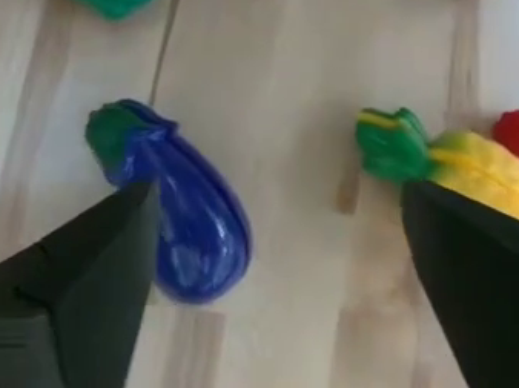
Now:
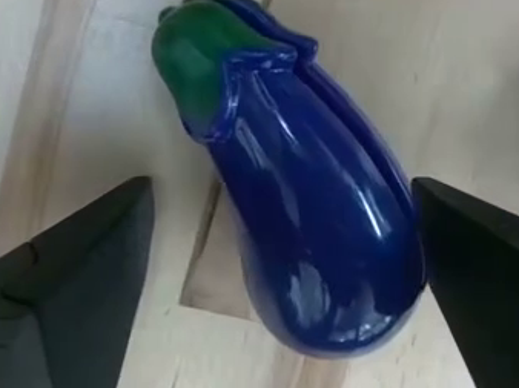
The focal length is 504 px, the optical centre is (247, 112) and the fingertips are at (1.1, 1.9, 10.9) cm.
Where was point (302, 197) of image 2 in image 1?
[176, 213]
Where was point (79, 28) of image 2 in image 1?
[39, 125]
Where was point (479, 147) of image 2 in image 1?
[289, 181]
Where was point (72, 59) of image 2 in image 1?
[35, 143]
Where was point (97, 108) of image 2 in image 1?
[52, 171]
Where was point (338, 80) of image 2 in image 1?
[192, 142]
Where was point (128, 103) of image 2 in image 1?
[71, 167]
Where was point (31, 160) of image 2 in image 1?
[9, 209]
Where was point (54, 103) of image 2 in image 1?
[24, 172]
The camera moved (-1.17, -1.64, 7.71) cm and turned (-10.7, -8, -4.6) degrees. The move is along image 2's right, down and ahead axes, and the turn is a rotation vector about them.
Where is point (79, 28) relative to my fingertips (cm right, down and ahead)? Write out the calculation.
Match in image 1: (39, 125)
Lens distortion: small
Without the rotation = (39, 125) rotated by (10.7, 8, 4.6) degrees = (118, 18)
Parallax in x = 118 − 79 = 39 px
Pixels from centre = 118 − 247 = -129 px
Depth = (focal length × move right − pixels from centre × move ahead) / parallax = (504 × (-1.17) − (-129) × 7.71) / 39 = (-589.68 − (-994.59)) / 39 = 404.91 / 39 = 10.4 cm
Right of the camera = (x − centre x) × depth / focal length = (79 − 247) × 10.4 / 504 = -3.5 cm
Down from the camera = (y − centre y) × depth / focal length = (28 − 112) × 10.4 / 504 = -1.7 cm
From the fingertips = (right, down, depth) − fingertips = (-3.5, -1.7, 10.4) − (1.1, 1.9, 10.9) = (-4.6, -3.6, -0.5) cm
If I closed now, would that point be between the fingertips? no
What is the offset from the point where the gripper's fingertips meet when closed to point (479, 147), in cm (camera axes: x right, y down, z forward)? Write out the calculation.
Match in image 1: (289, 181)
Lens distortion: small
Without the rotation = (289, 181) rotated by (10.7, 8, 4.6) degrees = (359, 93)
Parallax in x = 359 − 479 = -120 px
Pixels from centre = 359 − 247 = 112 px
Depth = (focal length × move right − pixels from centre × move ahead) / parallax = (504 × (-1.17) − 112 × 7.71) / (-120) = (-589.68 − 863.52) / (-120) = -1453.2 / (-120) = 12.1 cm
Right of the camera = (x − centre x) × depth / focal length = (479 − 247) × 12.1 / 504 = 5.6 cm
Down from the camera = (y − centre y) × depth / focal length = (147 − 112) × 12.1 / 504 = 0.8 cm
From the fingertips = (right, down, depth) − fingertips = (5.6, 0.8, 12.1) − (1.1, 1.9, 10.9) = (4.5, -1.1, 1.2) cm
If I closed now, would that point be between the fingertips? maybe
